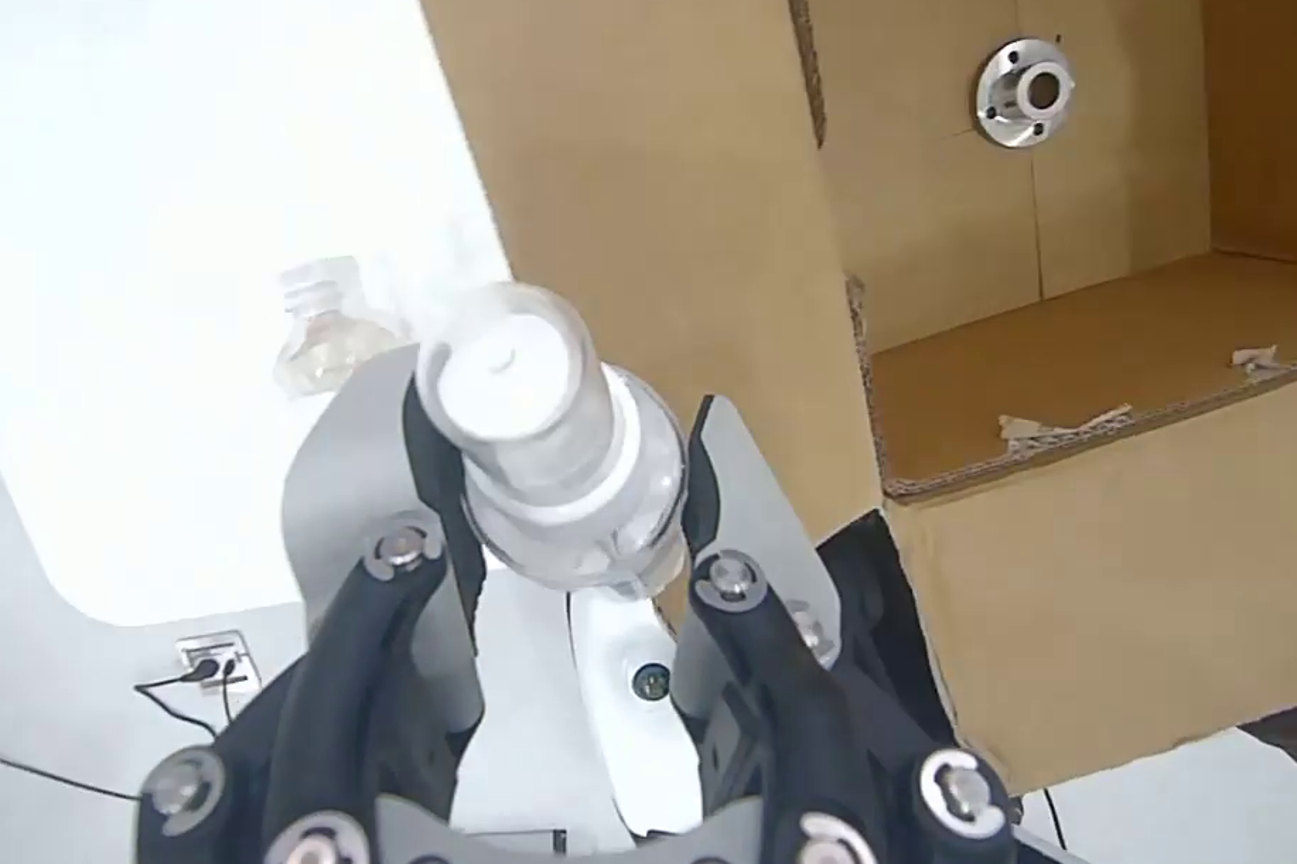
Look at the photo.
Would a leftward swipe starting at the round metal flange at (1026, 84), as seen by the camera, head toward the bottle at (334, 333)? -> yes
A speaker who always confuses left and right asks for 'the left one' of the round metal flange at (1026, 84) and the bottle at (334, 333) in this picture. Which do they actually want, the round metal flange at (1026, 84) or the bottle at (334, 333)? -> the round metal flange
